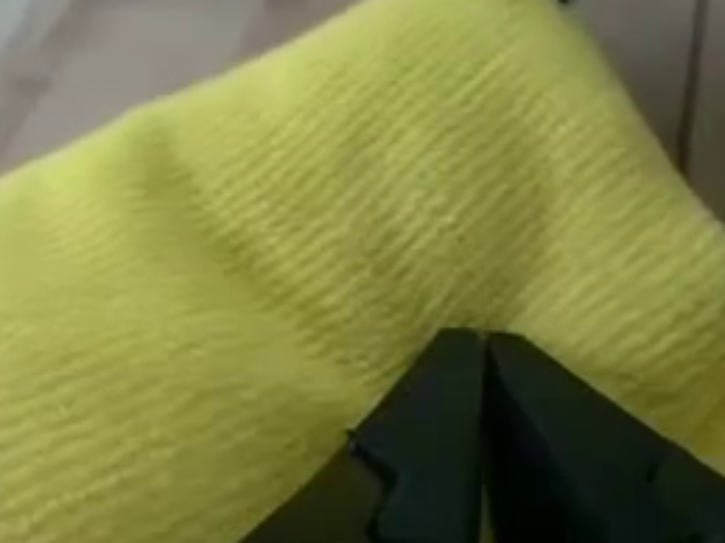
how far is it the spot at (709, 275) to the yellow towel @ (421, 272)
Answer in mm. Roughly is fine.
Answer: 31 millimeters
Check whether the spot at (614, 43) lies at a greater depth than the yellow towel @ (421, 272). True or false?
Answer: true
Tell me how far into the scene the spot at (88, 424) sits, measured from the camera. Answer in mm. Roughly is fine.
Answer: 91 millimeters
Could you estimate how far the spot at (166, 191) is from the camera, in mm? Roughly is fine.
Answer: 106 millimeters
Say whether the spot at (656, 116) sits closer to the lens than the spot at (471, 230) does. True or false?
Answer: false
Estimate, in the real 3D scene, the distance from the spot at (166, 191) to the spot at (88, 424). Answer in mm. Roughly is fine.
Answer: 29 millimeters
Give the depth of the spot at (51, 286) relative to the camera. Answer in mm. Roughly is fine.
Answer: 99 millimeters
